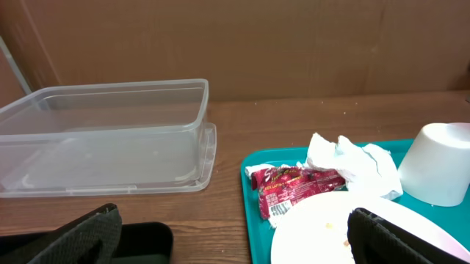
**How far is the white cup beyond where the jaws currently end, along the gripper axis?**
about 16.5 cm

**Is the white cup positioned to the left or right of the gripper in this frame?**
right

